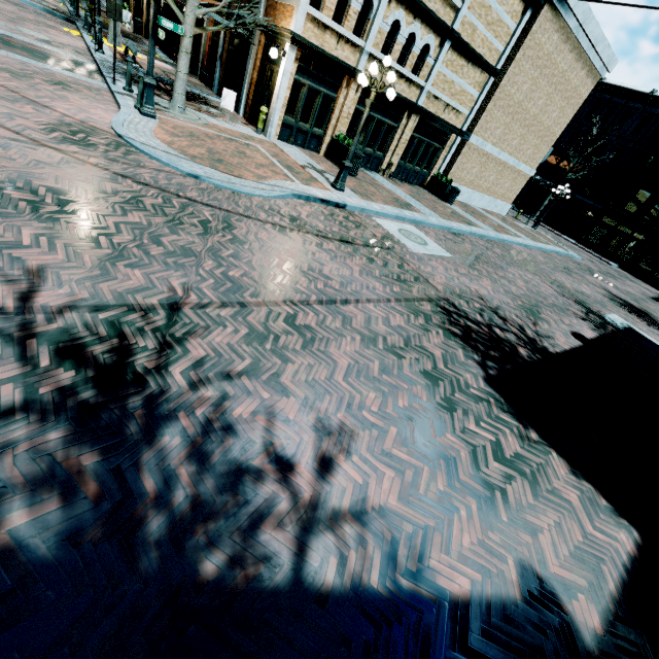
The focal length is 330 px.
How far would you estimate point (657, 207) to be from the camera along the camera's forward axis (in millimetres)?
29250

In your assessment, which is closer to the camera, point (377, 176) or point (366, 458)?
point (366, 458)

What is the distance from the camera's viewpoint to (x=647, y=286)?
27844mm

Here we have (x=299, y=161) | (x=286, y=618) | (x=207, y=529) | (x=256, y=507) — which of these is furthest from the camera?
(x=299, y=161)

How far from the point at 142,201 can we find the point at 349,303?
12.9 feet

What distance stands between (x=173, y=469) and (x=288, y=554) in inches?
42.3

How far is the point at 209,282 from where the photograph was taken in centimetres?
455

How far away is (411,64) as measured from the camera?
46.8 ft

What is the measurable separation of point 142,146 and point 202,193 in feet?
6.63

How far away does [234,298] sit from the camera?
4.50 m

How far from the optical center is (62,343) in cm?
300

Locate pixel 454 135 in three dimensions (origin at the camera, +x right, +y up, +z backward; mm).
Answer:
(6917, 10732, -18219)

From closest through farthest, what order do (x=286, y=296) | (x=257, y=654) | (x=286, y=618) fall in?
(x=257, y=654) < (x=286, y=618) < (x=286, y=296)

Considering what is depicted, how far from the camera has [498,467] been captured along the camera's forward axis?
391cm

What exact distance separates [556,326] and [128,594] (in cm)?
1050

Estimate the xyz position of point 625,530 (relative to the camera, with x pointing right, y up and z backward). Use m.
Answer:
(3.52, -2.40, -3.92)

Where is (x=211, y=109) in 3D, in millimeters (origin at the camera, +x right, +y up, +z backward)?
(-4671, 8710, -13055)

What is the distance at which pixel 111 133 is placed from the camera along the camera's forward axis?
24.4 feet

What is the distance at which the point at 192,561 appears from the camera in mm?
2148

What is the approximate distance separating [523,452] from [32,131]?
31.7 ft

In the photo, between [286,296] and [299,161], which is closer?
[286,296]

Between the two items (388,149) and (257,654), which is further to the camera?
(388,149)

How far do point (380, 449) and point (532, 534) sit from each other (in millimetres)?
1753
